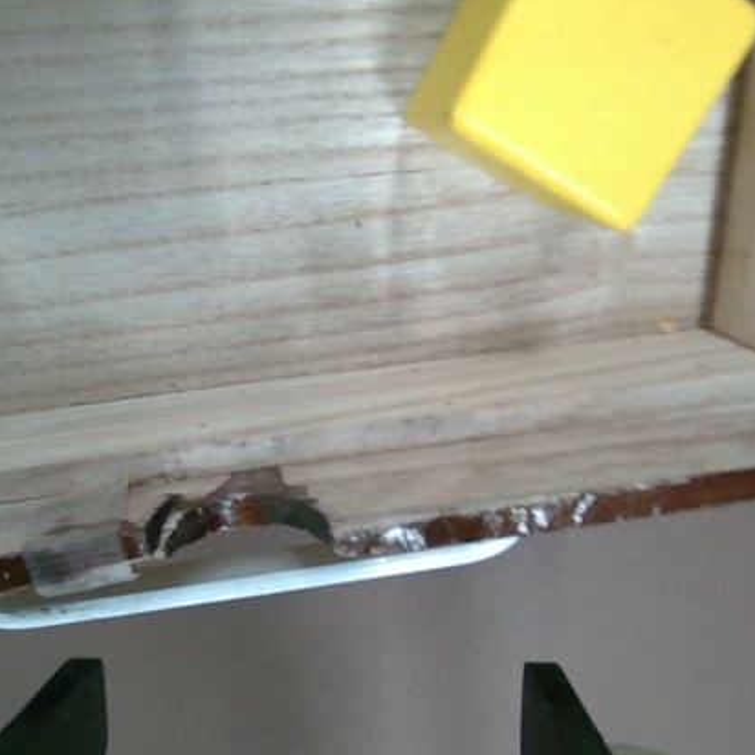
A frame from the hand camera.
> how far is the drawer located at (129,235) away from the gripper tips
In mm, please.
roughly 128mm
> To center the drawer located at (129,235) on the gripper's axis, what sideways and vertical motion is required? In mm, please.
left 49mm, then up 114mm
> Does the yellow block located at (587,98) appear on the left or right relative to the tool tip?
right
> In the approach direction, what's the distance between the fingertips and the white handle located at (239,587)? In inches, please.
roughly 2.0in
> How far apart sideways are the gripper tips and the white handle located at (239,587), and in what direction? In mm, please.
left 24mm
